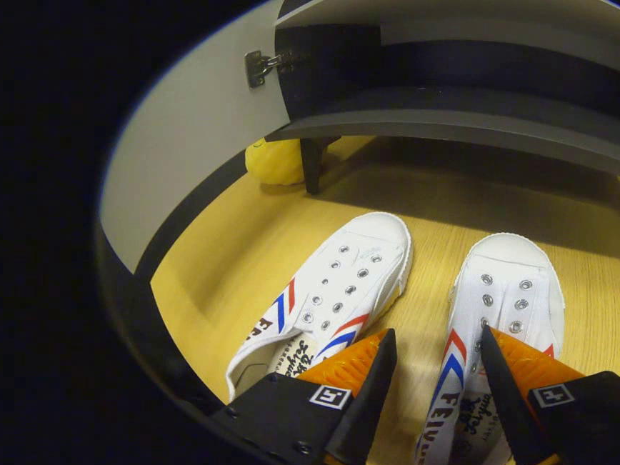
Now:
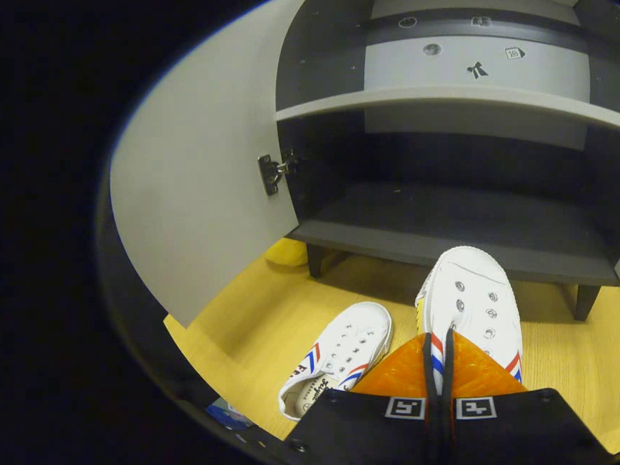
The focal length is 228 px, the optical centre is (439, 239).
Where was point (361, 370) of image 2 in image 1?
[355, 327]
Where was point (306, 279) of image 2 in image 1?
[301, 198]
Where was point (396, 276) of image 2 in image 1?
[419, 187]
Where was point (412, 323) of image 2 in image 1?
[442, 246]
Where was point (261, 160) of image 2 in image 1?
[249, 56]
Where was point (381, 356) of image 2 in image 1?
[391, 300]
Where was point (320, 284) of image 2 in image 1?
[318, 201]
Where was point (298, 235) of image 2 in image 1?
[288, 130]
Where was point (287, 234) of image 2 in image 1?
[274, 132]
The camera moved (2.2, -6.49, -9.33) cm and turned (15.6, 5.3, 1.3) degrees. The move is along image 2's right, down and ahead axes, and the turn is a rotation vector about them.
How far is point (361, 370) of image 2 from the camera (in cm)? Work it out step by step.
Match in image 1: (355, 327)
Lens distortion: too large to triangulate
Depth ≈ 18.7 cm
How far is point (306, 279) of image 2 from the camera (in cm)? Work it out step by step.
Match in image 1: (301, 198)
Lens distortion: too large to triangulate
Depth ≈ 34.9 cm
